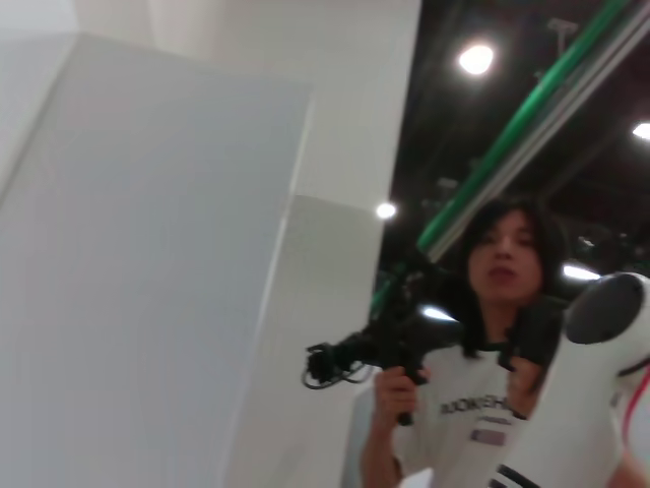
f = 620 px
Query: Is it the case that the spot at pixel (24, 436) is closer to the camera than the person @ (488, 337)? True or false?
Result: true
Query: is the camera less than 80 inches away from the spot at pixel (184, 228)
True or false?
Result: true
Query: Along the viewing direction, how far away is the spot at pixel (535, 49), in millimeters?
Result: 3383 millimeters
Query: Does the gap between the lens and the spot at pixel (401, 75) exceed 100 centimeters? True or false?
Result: true
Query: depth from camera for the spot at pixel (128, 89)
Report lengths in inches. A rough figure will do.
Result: 36 inches
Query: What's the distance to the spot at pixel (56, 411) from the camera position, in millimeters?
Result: 752 millimeters
